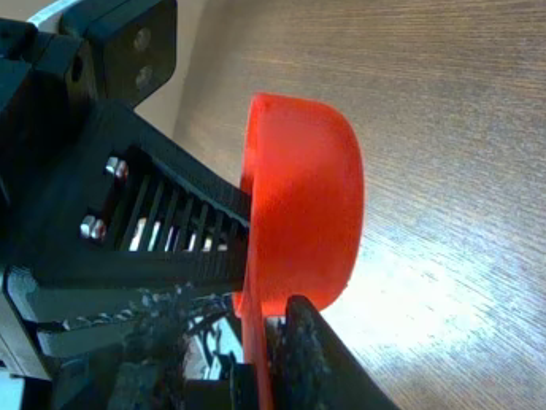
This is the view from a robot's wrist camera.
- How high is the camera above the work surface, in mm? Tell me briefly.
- It's 191 millimeters up.
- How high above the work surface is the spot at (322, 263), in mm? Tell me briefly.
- It's 134 millimeters up.
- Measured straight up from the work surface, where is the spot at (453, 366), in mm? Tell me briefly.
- Its height is 0 millimeters.
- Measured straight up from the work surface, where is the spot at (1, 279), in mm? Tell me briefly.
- It's 194 millimeters up.
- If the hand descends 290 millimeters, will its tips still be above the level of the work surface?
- no
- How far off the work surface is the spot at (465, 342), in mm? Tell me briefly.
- It's 0 millimeters up.
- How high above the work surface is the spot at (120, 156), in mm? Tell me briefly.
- Its height is 170 millimeters.
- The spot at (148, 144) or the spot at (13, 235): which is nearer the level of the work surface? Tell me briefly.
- It's the spot at (148, 144).
